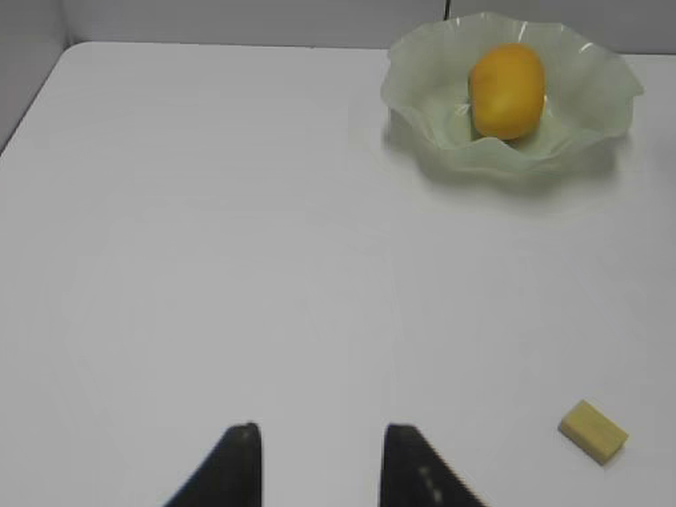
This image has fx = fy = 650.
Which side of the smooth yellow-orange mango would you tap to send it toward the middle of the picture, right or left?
right
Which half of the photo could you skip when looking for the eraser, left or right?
left
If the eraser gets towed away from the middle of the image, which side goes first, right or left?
right
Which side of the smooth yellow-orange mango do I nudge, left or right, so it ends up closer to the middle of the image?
right
